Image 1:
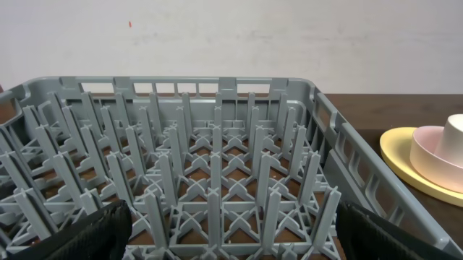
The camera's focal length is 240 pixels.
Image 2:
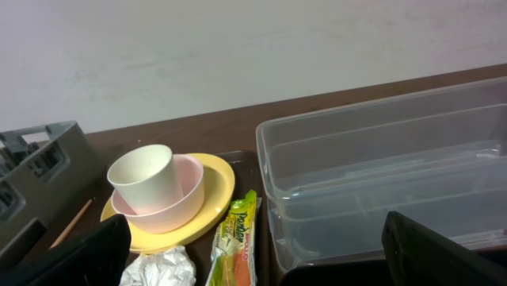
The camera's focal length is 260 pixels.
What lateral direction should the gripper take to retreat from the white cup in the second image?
right
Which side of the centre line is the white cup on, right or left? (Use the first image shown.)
right
